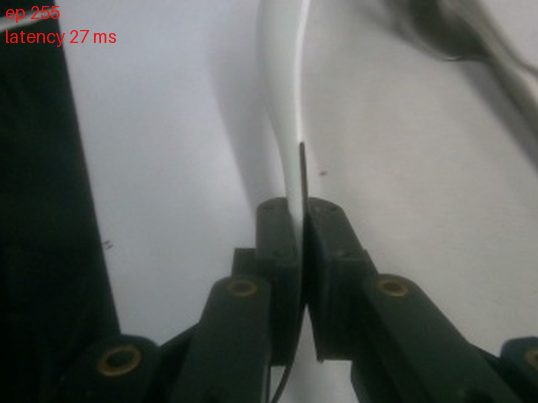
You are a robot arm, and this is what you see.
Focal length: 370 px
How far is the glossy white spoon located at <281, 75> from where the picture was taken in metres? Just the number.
0.120
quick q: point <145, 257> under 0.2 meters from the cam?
Yes
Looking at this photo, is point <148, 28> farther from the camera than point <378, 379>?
Yes
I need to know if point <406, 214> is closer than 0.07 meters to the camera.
No
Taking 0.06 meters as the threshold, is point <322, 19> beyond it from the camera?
Yes
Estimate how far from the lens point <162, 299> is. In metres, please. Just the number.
0.119
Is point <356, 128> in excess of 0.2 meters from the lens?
No
